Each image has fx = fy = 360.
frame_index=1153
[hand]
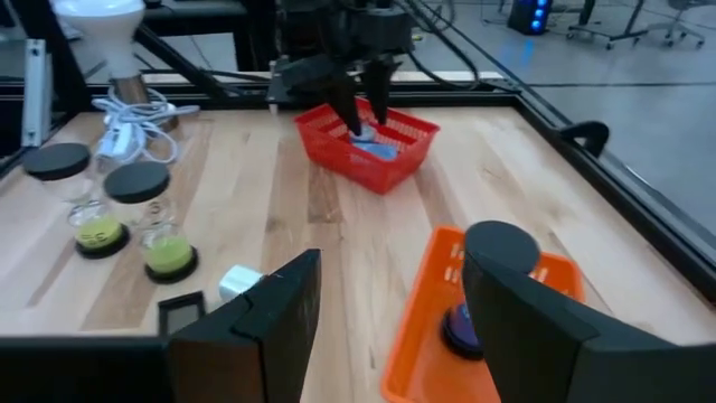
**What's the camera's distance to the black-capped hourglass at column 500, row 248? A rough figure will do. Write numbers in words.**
Two hundred twenty-three millimetres

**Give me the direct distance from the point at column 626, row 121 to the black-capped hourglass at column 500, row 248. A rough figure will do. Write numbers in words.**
Three thousand one hundred fifty-nine millimetres

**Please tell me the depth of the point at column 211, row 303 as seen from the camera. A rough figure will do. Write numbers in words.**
Three hundred eight millimetres

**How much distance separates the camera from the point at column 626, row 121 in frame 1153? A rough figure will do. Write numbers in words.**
Two thousand six hundred sixty-eight millimetres

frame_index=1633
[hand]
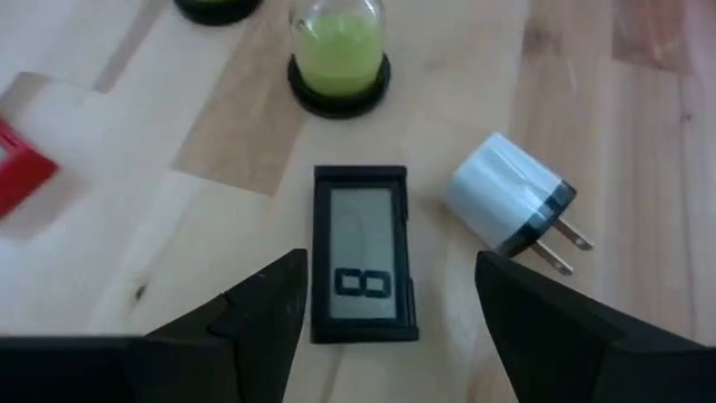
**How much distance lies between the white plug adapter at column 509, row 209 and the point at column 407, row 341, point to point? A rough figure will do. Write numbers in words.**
Fifty-four millimetres

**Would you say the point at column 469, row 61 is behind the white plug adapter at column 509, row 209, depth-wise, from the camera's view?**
Yep

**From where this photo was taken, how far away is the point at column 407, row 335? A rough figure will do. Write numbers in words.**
One hundred eighteen millimetres

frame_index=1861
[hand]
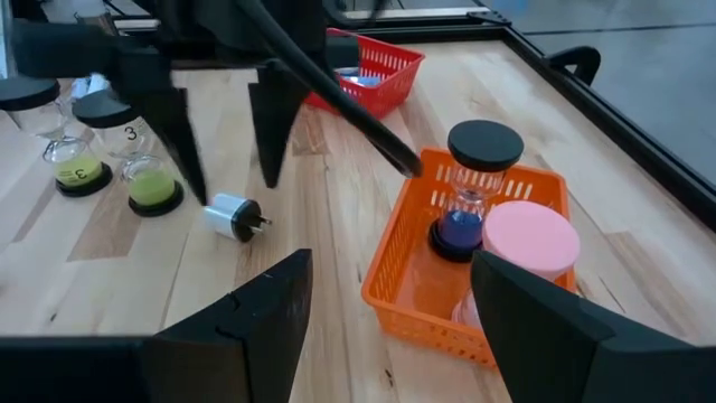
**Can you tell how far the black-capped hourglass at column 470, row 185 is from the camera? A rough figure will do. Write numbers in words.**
Two hundred thirty-seven millimetres

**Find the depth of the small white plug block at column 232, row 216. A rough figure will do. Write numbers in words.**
Two hundred eighty-one millimetres

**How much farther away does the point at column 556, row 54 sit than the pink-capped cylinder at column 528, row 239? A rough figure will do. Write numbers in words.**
Three hundred twenty-nine millimetres

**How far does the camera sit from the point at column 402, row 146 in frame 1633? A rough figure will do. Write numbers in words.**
One hundred fifty-seven millimetres

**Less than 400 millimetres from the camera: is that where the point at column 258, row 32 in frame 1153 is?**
Nope

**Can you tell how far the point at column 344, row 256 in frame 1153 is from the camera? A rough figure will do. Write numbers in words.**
Three hundred fifty-three millimetres

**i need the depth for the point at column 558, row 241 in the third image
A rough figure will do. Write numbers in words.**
One hundred seventy-one millimetres

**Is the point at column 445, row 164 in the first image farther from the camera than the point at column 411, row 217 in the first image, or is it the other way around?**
The point at column 445, row 164 in the first image

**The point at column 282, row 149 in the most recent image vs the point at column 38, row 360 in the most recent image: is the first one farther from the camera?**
Yep

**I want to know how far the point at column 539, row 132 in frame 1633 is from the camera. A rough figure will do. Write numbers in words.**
One hundred sixty-one millimetres

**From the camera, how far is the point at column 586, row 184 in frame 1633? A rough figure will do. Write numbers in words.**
One hundred fifty-two millimetres

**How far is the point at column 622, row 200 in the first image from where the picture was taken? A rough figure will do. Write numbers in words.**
Four hundred fourteen millimetres

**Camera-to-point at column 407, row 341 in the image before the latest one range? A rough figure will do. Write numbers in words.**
One hundred nineteen millimetres

